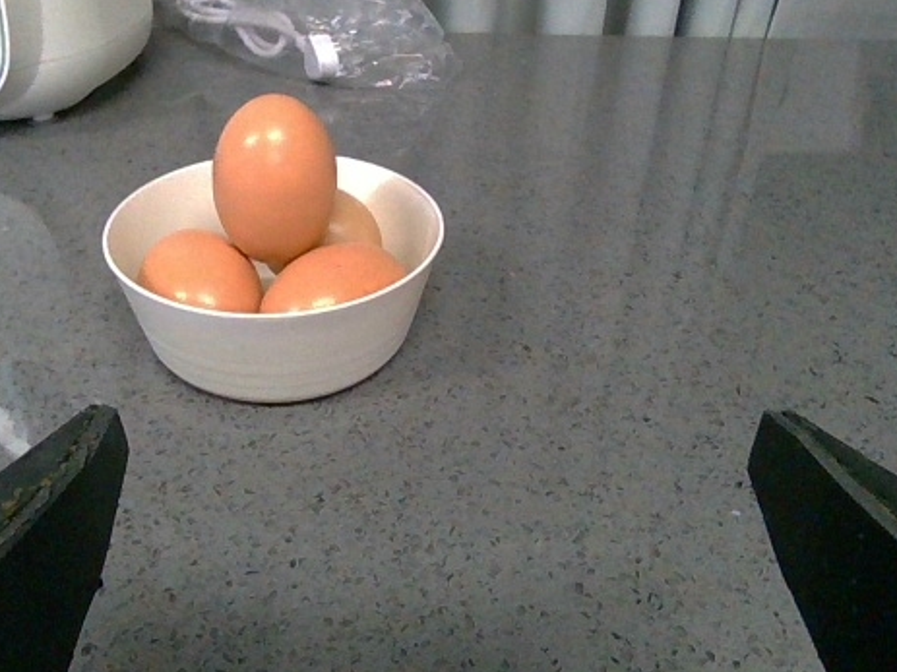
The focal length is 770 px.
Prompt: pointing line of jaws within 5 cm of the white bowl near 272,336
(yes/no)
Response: no

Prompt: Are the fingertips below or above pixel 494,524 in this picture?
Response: In the picture, the fingertips are above pixel 494,524.

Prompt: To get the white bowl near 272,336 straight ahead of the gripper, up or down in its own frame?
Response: You'd move down.

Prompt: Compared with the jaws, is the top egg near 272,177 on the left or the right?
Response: The top egg near 272,177? left.

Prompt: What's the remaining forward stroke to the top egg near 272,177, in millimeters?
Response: Roughly 155 mm.

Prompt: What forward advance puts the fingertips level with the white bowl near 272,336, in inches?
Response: Roughly 4.3 in ahead of the tips.

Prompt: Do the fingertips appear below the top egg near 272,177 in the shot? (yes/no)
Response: Yes.

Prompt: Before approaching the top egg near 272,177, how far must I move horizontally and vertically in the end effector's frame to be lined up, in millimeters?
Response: Go 38 mm to the left and 34 mm down.

